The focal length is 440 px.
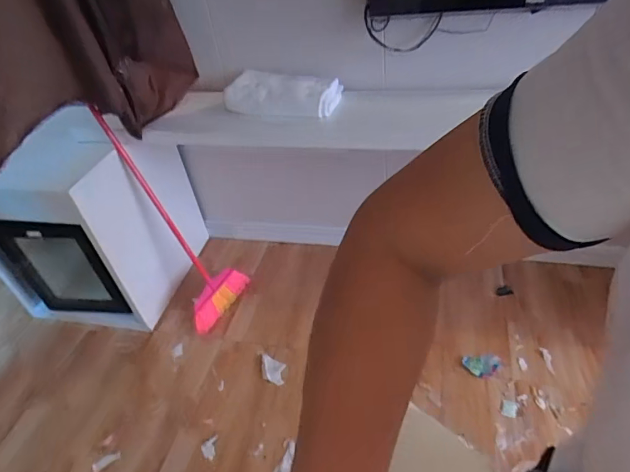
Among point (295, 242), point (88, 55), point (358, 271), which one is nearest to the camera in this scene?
point (358, 271)

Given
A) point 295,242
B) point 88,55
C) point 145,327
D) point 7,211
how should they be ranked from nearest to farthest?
point 88,55
point 7,211
point 145,327
point 295,242

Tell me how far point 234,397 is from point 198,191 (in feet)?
2.943

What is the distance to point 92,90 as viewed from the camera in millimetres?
1336

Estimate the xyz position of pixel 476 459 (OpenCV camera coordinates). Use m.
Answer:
(0.462, 0.641, 1.252)

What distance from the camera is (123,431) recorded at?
4.630ft

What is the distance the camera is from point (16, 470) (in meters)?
1.326

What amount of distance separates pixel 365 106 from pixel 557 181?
1.308 m

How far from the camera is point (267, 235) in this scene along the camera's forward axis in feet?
6.708

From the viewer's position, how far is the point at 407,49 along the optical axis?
137.5cm

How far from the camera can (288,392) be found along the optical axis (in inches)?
58.42

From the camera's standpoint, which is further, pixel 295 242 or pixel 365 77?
pixel 295 242

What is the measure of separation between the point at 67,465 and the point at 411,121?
5.132 ft

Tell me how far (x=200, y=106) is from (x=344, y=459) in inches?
56.81

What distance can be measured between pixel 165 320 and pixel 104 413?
16.58 inches

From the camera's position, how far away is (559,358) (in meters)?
1.476

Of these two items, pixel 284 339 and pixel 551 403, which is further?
pixel 284 339

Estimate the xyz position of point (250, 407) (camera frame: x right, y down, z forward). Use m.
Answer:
(-0.219, 0.581, 1.477)

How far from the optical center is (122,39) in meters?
1.353

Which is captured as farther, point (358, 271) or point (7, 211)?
point (7, 211)

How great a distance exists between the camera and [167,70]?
4.839ft

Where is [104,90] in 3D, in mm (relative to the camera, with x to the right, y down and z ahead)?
(-641, -443, 1329)

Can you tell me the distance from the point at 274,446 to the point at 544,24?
4.965ft
